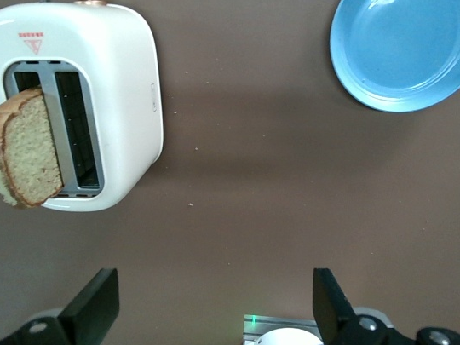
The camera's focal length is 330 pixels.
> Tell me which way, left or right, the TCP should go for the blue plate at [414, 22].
Right.
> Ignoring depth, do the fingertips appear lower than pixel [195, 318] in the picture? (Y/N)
N.
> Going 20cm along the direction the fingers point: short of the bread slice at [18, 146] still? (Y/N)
N.
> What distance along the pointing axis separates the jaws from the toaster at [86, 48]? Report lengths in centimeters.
15.7cm.
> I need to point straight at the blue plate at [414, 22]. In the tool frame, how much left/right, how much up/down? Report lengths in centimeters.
Right 24.0cm, up 20.4cm.
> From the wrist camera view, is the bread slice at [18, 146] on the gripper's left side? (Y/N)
Y.
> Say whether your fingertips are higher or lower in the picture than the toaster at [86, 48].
Lower.
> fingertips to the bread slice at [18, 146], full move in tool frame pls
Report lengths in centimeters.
Left 19.1cm, up 5.3cm, forward 14.1cm.
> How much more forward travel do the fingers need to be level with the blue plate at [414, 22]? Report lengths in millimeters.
282mm.
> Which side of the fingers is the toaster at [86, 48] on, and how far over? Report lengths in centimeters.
Left 13.2cm.
